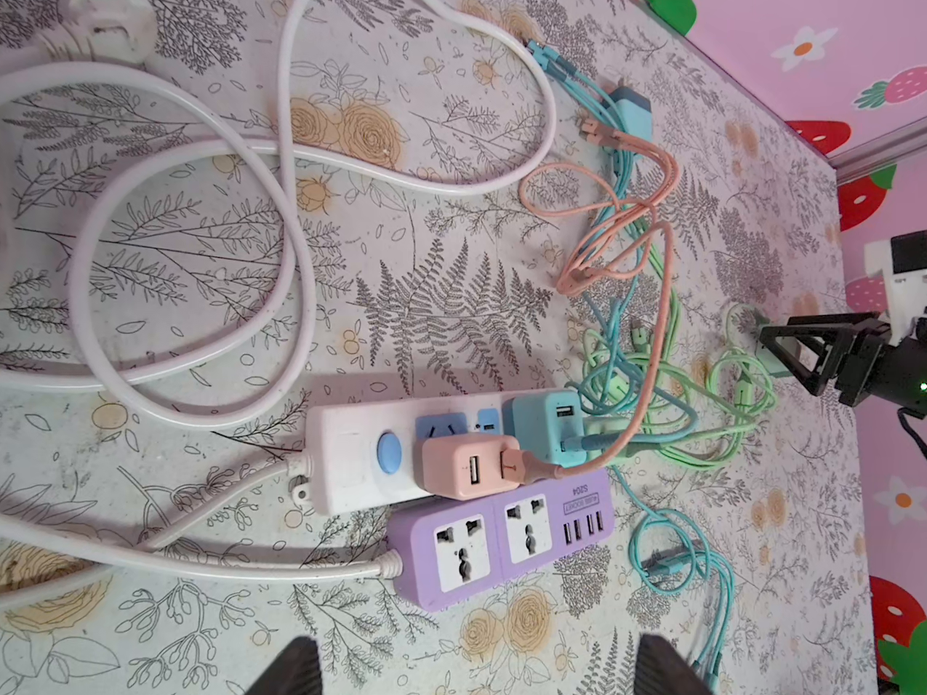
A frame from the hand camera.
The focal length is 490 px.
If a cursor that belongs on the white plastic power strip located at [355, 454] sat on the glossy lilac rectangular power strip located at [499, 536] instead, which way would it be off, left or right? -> Right
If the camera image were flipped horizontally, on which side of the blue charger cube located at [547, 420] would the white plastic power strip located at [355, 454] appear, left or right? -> Right
